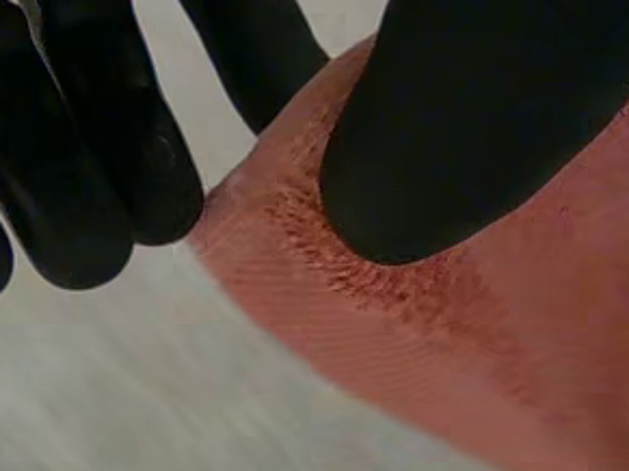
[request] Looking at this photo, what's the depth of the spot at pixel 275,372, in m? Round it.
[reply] Approximately 0.54m.
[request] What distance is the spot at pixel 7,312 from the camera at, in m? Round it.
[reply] I'd estimate 0.52m.
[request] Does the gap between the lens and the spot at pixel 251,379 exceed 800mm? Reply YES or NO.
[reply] NO
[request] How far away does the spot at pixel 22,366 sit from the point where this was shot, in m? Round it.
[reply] Depth: 0.52m.
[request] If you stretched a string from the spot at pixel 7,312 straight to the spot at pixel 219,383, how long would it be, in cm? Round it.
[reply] About 14cm apart.
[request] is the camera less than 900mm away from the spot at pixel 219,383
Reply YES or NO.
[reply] YES
